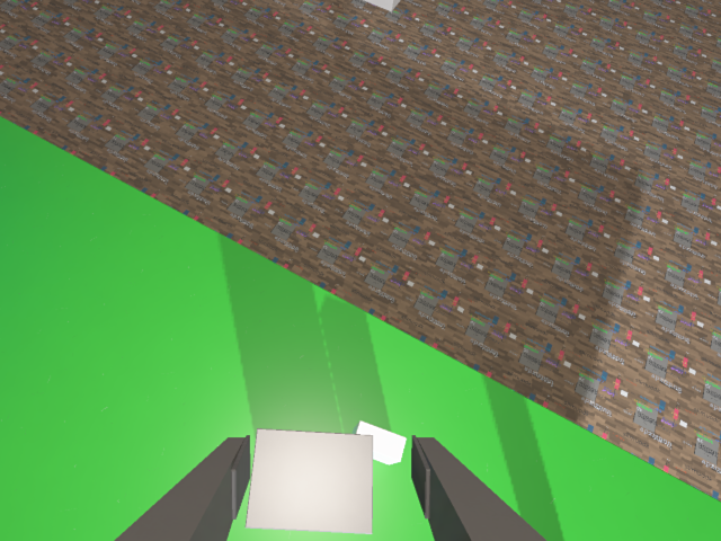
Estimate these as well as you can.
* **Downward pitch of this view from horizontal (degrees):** 63
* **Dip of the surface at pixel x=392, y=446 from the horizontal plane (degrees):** 0
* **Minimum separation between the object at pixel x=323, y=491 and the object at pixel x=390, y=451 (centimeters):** 0.7
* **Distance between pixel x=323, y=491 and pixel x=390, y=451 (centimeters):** 18.7
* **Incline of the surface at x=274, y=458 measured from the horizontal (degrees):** 0
